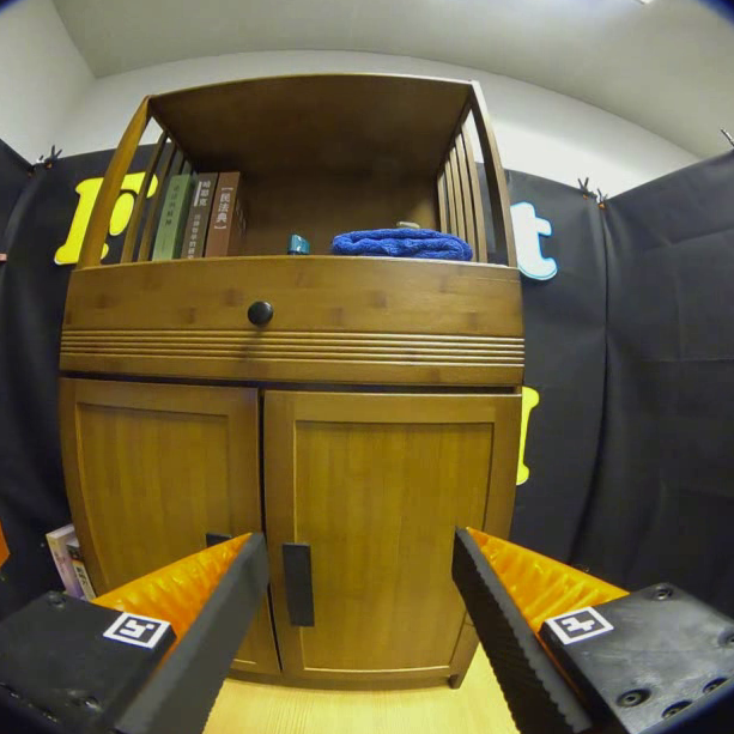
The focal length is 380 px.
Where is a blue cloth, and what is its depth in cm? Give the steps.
Position in the image: (398, 241)
Opposite edges: (333, 239), (470, 246)
Apparent size = √((470 - 333)² + (246 - 239)²) = 137 px
Real size ≈ 18.4 cm
Distance from the camera = focal length · real size / apparent size = 380 · 18.4 / 137 = 51.0 cm
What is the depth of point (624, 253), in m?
1.018
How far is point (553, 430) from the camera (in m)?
1.027
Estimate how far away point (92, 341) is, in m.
0.375
